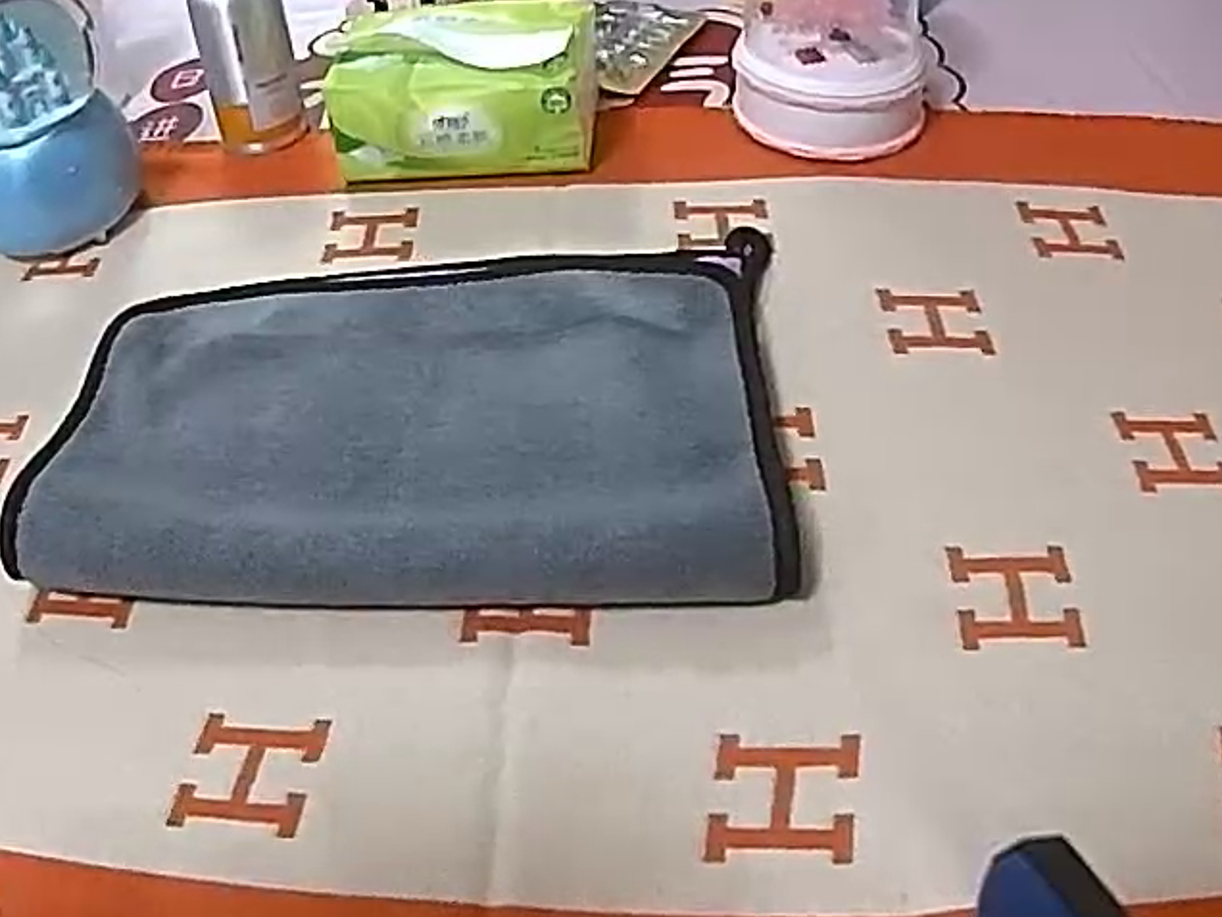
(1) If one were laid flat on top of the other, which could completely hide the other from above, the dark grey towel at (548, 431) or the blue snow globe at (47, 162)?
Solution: the dark grey towel
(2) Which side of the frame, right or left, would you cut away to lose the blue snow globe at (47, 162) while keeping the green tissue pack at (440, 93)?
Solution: left
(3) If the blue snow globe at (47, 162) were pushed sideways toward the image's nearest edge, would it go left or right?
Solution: left
